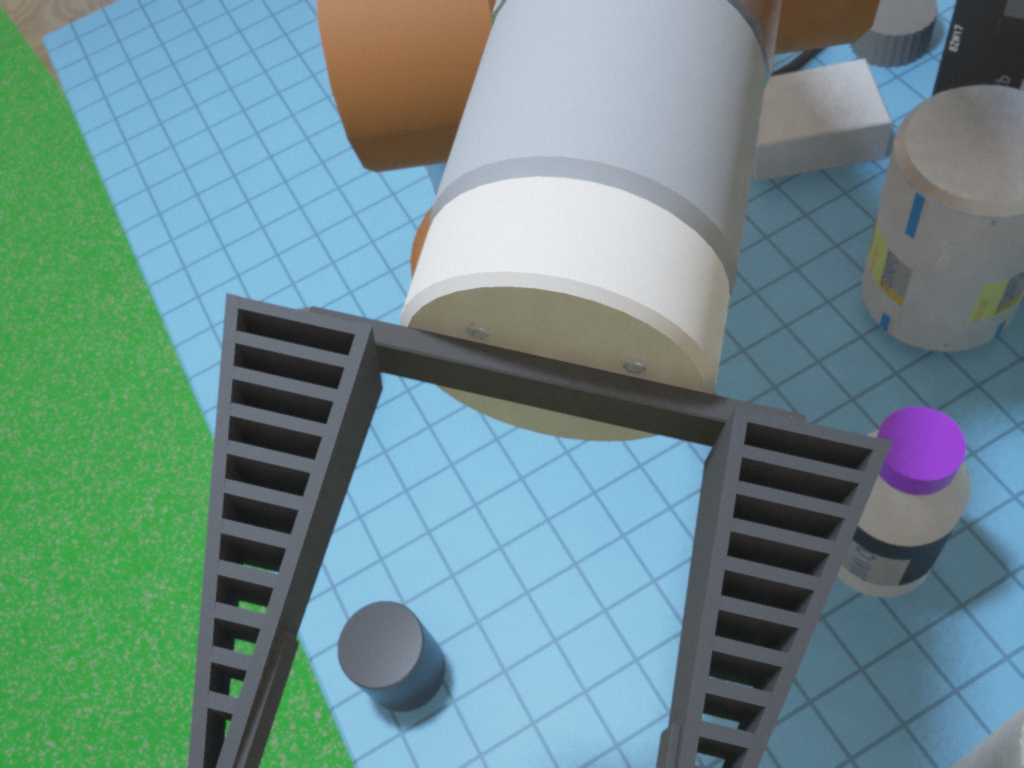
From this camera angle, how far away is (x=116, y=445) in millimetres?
1607

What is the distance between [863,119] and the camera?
0.533 metres

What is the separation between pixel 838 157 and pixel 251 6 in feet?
1.430

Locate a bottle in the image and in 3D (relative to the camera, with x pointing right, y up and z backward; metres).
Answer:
(909, 504), at (0.147, -0.044, -0.364)

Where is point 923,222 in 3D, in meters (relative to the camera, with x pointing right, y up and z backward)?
(0.175, 0.068, -0.419)

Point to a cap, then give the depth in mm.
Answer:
(898, 33), 569 mm

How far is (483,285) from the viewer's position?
0.642ft

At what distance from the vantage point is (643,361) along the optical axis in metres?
0.206

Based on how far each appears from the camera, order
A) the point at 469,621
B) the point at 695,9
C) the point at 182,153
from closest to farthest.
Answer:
the point at 695,9 < the point at 469,621 < the point at 182,153

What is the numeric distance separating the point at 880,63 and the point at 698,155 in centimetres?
44.0

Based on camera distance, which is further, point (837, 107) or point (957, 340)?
point (837, 107)

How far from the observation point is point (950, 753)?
0.397m

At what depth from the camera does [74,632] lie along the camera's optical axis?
57.04 inches

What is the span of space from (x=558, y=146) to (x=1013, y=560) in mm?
333

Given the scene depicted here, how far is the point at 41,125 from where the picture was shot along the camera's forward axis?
2.054m

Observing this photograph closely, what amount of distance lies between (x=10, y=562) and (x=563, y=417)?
5.030ft

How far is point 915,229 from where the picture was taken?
42.6 cm

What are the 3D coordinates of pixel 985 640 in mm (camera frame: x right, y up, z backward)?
(200, -108, -416)

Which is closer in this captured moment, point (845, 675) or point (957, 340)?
point (845, 675)
